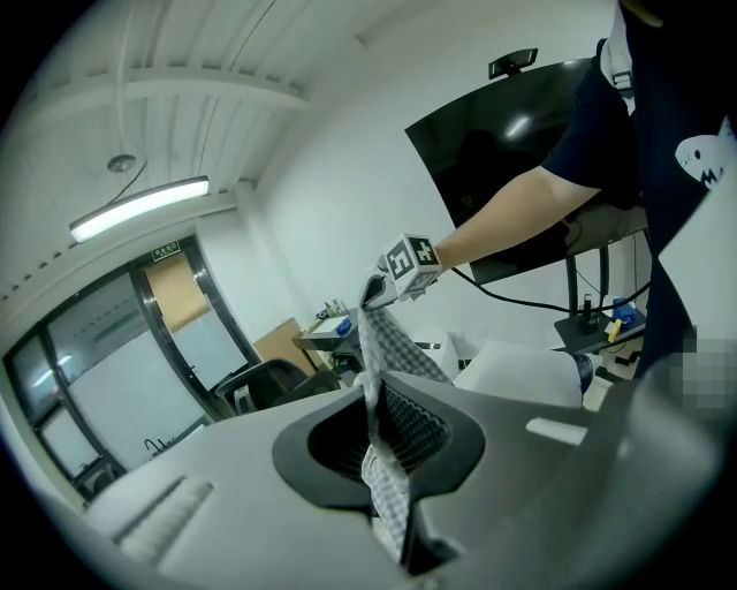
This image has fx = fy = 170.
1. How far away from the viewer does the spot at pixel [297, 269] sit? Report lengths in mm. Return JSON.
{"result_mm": 2028}
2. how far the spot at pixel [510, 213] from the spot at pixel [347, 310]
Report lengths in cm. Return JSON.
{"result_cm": 173.5}
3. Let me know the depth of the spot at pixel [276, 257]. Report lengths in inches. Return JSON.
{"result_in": 78.9}
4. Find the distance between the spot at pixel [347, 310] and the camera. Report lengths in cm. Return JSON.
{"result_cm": 186.3}
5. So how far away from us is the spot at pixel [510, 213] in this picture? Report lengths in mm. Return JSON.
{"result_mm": 238}
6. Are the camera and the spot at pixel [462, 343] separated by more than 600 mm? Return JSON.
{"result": true}
